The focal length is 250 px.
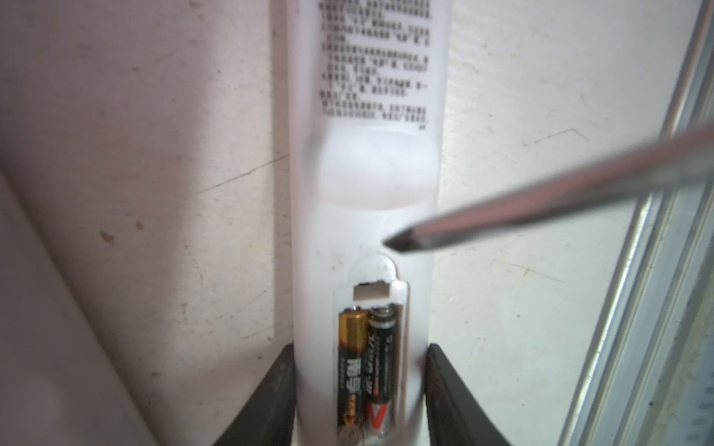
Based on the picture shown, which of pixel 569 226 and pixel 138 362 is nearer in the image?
pixel 138 362

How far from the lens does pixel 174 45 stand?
7.3 centimetres

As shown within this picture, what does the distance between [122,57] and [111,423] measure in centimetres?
9.8

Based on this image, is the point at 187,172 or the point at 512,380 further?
the point at 512,380

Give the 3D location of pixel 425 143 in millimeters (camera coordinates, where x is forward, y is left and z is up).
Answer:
(75, -20, 21)

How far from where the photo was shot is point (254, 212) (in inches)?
3.36

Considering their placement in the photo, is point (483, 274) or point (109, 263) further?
point (483, 274)

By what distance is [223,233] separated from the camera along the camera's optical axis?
0.276 ft

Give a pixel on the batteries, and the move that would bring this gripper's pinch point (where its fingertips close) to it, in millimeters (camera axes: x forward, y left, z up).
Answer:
(367, 367), offset (-13, -3, 6)

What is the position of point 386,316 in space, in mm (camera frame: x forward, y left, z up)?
(79, -9, -29)

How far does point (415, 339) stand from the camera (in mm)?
84

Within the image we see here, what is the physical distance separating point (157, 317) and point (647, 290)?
0.235 metres

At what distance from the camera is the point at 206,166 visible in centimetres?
8.0

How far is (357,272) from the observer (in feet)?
0.249

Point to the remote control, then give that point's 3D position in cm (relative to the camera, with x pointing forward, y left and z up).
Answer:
(367, 174), at (7.2, -0.2, 1.2)

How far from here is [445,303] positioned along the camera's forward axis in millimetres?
109

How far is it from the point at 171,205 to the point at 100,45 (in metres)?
0.043

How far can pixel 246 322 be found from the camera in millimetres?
91

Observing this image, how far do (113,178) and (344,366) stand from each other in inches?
3.45
